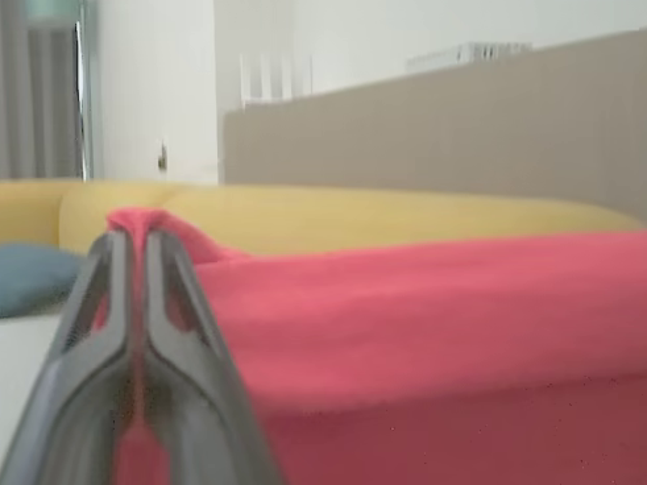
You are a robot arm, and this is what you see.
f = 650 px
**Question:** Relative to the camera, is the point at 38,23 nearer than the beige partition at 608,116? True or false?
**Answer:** false

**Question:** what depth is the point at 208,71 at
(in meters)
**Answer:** It's 2.023 m away.

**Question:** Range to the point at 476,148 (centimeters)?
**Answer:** It's roughly 117.7 cm from the lens.

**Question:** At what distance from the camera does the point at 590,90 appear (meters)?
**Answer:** 1.001 m from the camera.

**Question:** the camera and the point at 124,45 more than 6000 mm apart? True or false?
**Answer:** false

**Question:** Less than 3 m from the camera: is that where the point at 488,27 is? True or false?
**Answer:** true

